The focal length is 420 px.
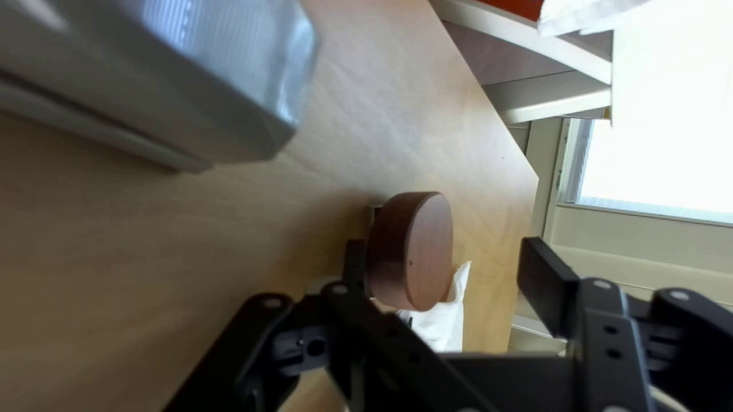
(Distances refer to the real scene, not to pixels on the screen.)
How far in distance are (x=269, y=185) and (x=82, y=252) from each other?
55 mm

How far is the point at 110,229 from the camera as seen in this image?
0.092 meters

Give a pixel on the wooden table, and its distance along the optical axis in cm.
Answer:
(189,252), 11.1 cm

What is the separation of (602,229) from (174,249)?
1199mm

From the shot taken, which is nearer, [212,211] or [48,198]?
[48,198]

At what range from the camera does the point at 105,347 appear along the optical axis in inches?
3.76

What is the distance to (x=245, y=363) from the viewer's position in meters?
0.091

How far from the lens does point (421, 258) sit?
16.9cm

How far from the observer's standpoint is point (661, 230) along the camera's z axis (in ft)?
3.413

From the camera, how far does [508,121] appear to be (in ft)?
1.526

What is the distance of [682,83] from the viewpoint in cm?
37.2

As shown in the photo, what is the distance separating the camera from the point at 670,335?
0.112 m

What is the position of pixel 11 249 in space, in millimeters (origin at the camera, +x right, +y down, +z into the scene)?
(-66, 7, 77)

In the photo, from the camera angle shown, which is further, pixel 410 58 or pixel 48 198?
pixel 410 58

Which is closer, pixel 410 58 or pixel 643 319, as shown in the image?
pixel 643 319

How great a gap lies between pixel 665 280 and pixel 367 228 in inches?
43.98

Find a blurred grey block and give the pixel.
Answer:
(229, 86)

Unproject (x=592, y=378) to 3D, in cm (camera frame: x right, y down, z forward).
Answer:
(4.1, 3.1, 7.7)

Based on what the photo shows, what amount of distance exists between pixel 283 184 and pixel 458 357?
0.076 m
